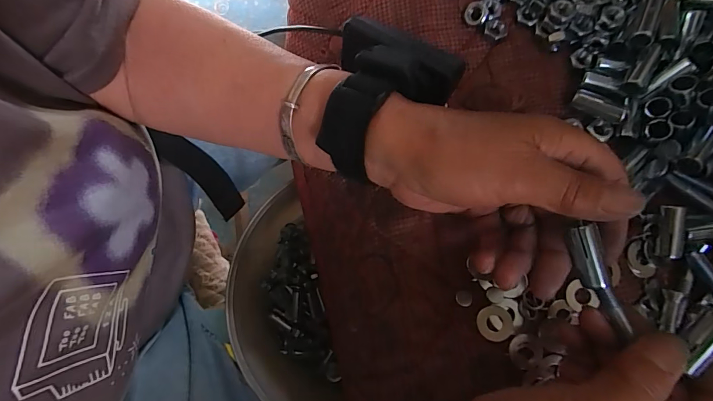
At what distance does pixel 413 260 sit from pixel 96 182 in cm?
19.3

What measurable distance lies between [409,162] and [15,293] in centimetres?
18.5

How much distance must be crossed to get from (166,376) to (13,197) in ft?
0.725

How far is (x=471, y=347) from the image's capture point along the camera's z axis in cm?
23.7

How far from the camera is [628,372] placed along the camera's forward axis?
0.168 metres

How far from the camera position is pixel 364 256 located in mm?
270

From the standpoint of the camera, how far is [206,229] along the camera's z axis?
0.499 m

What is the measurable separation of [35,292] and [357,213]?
0.188m

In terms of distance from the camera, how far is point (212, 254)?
0.494 meters

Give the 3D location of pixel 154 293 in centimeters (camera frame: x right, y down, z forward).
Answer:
(-17.0, 7.9, 31.9)

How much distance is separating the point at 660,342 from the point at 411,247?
135 mm

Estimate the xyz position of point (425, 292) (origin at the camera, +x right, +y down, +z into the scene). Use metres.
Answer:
(0.046, 0.060, 0.248)

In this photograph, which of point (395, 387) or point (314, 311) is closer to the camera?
point (395, 387)

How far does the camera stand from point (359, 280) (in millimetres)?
273

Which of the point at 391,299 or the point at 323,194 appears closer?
the point at 391,299

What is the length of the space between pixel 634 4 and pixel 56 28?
0.359m

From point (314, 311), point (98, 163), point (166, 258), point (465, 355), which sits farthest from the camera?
point (314, 311)

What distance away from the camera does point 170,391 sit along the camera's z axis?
320 mm

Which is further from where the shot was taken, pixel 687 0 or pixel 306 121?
pixel 687 0

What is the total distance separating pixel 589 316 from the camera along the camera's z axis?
189mm

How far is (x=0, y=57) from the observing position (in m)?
0.170

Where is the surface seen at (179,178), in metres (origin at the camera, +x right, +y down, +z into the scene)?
(-0.162, -0.020, 0.345)

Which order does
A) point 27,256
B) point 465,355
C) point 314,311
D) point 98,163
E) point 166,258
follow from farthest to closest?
point 314,311 > point 166,258 > point 465,355 > point 98,163 > point 27,256
